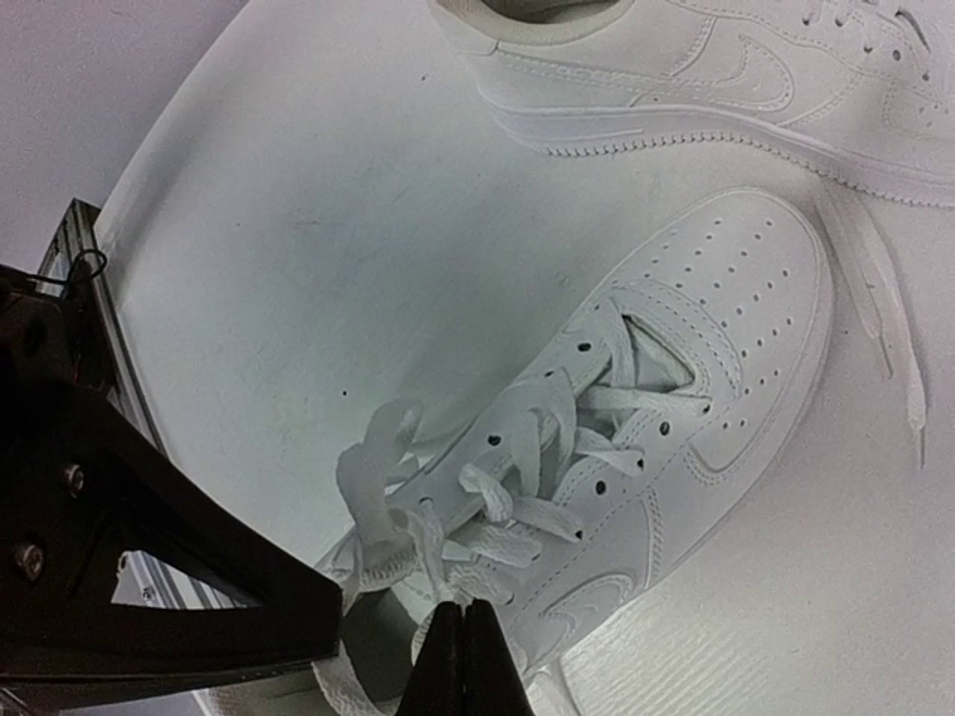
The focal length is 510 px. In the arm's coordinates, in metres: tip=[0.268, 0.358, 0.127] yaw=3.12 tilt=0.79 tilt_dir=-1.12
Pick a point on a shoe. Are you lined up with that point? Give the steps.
Shoe: pixel (599, 470)
Spot straight below the gripper: (531, 582)
Gap right in the picture ≈ 0.015 m
Gap up in the picture ≈ 0.028 m
Picture right, in the arm's axes = (cos(yaw), sin(yaw)) = (cos(3.12), sin(3.12)) = (-1.000, 0.022)
Picture up, in the arm's axes = (-sin(yaw), cos(yaw)) = (-0.022, -1.000)
Move = gap right × picture right + gap up × picture up = 0.015 × (-1.000, 0.022) + 0.028 × (-0.022, -1.000) = (-0.016, -0.028) m
New position = tip + move = (0.268, 0.358) + (-0.016, -0.028) = (0.252, 0.330) m
Distance to move = √((-0.016)² + (-0.028)²) = 0.032 m
Lined up (within 0.02 m)? 0.032 ≥ 0.02, so no
